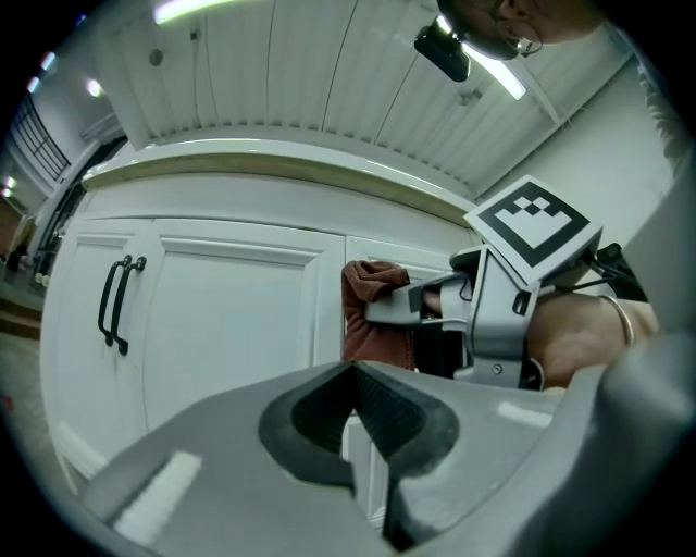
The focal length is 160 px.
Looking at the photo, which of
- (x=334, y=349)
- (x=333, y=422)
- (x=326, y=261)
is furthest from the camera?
(x=326, y=261)

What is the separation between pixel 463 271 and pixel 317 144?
7.722 ft

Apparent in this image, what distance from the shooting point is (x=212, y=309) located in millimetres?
152

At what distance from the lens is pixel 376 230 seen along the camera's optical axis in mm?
246

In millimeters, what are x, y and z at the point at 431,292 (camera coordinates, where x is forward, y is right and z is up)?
(112, 61, -10)

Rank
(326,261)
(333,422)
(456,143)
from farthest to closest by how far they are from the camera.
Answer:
(456,143), (326,261), (333,422)

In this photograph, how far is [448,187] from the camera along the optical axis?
6.693 feet

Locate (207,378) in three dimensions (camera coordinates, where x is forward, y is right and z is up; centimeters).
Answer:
(12.7, -15.1, -10.7)

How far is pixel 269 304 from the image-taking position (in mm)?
174

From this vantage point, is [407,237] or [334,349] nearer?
[334,349]

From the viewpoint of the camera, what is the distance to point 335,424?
0.081m

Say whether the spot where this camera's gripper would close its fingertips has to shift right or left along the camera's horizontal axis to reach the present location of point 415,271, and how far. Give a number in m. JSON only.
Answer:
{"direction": "right", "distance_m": 0.095}

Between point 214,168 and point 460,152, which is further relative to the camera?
point 460,152

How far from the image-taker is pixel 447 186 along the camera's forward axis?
6.683 feet

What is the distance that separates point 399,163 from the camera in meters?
1.891

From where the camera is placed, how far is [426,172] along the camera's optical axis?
1977mm

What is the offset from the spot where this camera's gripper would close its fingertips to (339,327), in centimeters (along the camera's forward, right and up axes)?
(7.4, -1.8, -0.3)

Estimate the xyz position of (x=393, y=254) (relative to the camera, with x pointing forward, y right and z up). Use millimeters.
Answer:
(234, 66, 37)

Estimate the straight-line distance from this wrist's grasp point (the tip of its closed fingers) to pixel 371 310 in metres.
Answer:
0.047

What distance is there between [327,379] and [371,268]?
104mm

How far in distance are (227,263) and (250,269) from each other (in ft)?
0.101

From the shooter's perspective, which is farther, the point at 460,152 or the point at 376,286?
the point at 460,152

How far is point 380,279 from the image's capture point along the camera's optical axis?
0.453ft

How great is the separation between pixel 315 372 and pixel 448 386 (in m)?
0.072

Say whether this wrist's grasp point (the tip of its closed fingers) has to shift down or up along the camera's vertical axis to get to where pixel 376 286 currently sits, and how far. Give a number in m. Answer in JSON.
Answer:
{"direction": "up", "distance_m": 0.047}

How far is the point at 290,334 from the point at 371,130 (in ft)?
8.023

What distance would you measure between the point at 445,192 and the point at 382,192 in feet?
0.482
